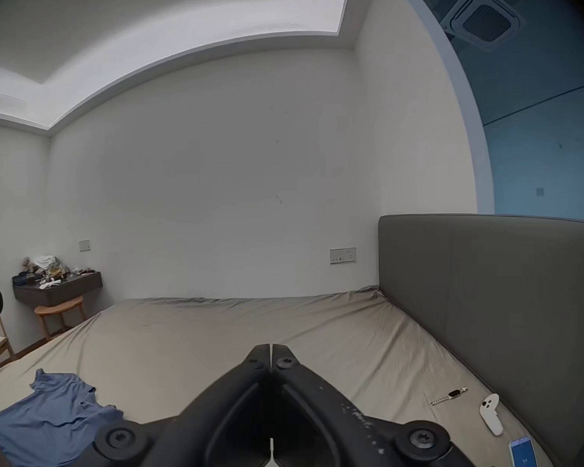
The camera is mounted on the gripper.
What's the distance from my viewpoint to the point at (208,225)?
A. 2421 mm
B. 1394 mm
B
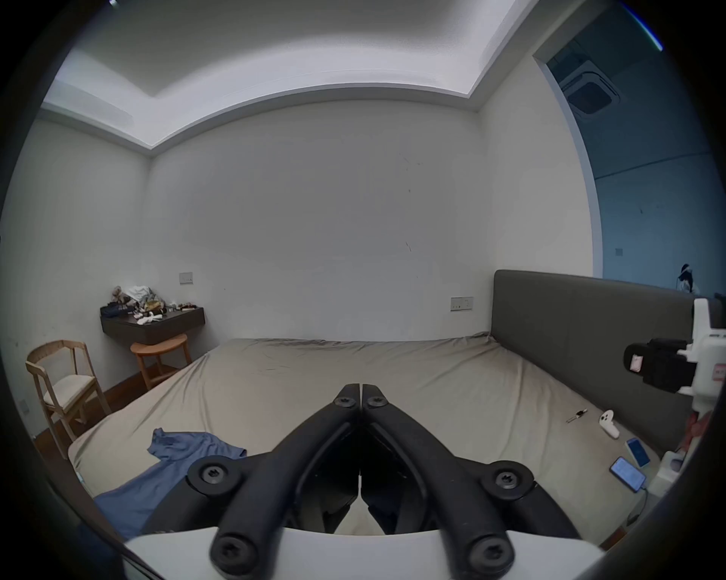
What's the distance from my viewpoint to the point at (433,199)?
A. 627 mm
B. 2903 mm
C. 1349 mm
C
